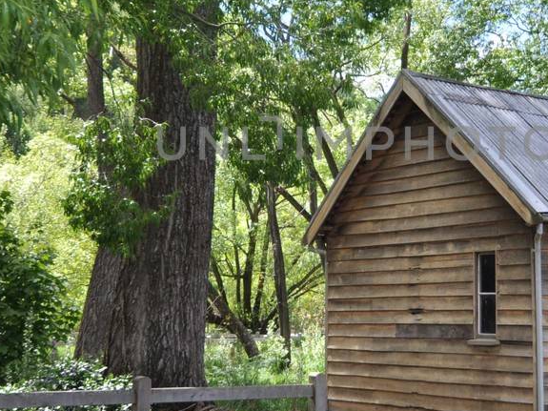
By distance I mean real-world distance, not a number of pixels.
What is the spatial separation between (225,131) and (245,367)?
1080cm

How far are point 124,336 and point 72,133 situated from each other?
2933 millimetres

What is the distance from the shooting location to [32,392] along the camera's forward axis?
11.4 m

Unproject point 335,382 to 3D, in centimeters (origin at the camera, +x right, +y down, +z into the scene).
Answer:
(105, 292, 1710)

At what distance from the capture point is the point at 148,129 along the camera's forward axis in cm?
1251

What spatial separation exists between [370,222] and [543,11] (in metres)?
13.2

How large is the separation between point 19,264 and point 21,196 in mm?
16500

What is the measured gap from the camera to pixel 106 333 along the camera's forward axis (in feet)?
50.7

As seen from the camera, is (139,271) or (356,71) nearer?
(139,271)

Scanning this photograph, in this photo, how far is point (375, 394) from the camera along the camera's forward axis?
1629 centimetres

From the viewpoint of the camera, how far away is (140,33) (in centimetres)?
1274

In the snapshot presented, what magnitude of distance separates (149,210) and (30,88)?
553 cm

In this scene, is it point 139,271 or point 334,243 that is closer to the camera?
point 139,271

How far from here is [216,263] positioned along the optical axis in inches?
1285

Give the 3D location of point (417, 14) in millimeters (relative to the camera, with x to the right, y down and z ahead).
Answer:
(4280, -5667, 29809)

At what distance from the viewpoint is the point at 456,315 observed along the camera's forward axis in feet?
48.5

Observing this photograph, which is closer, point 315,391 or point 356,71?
point 315,391

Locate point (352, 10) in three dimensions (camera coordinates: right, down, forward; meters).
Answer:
(1.06, -2.65, 13.68)

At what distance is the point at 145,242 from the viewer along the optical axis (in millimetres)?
13645

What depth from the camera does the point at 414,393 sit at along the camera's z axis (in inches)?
611

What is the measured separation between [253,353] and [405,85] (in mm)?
12822
